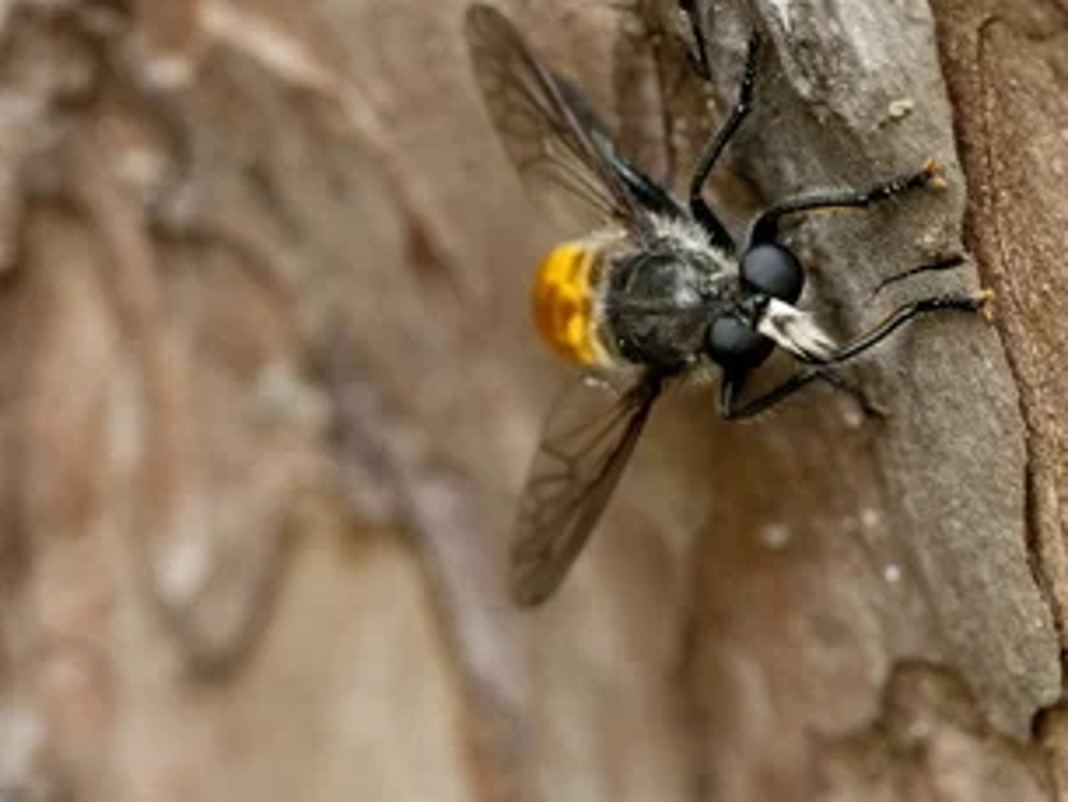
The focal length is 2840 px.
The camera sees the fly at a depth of 0.107 m.
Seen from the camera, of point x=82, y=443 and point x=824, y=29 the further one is point x=82, y=443.
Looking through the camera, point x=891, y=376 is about 0.097 m away.
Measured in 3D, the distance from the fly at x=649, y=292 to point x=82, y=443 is 0.029 m.
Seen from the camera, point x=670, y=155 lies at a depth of 0.105 m.
